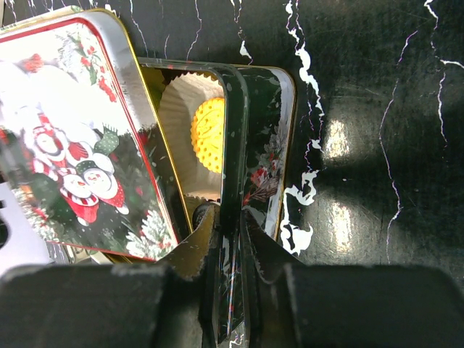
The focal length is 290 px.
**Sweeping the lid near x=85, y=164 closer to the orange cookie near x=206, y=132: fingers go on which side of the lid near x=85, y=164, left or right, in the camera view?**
left

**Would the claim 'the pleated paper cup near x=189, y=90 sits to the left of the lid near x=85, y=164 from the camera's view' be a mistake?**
yes

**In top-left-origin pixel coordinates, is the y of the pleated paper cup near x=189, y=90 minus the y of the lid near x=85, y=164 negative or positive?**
negative

